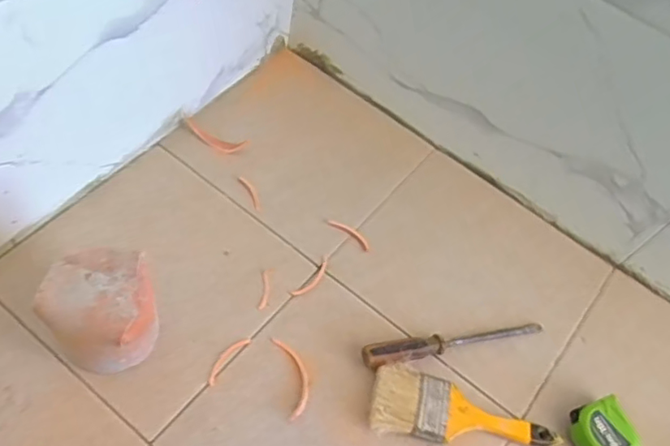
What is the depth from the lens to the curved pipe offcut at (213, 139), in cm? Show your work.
Opposite edges: (182, 121), (244, 147)
Physical size across the view ≈ 9.5 cm
Apparent size = sqrt((244 - 182)^2 + (147 - 121)^2) = 67 px
Focal length ≈ 570 px
Distance = focal length * physical size / apparent size = 570 * 9.5 / 67 = 80.8 cm
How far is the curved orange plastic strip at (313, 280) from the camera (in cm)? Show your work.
Opposite edges: (327, 258), (291, 295)
Physical size across the view ≈ 6.5 cm
Apparent size = sqrt((327 - 291)^2 + (295 - 258)^2) = 52 px
Distance = focal length * physical size / apparent size = 570 * 6.5 / 52 = 71.2 cm
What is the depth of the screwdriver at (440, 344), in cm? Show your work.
Opposite edges: (363, 361), (536, 323)
Physical size across the view ≈ 21.3 cm
Apparent size = sqrt((536 - 363)^2 + (361 - 323)^2) = 177 px
Distance = focal length * physical size / apparent size = 570 * 21.3 / 177 = 68.6 cm
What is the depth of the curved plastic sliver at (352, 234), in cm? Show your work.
Opposite edges: (327, 220), (369, 251)
Physical size across the view ≈ 7.0 cm
Apparent size = sqrt((369 - 327)^2 + (251 - 220)^2) = 52 px
Distance = focal length * physical size / apparent size = 570 * 7.0 / 52 = 76.7 cm
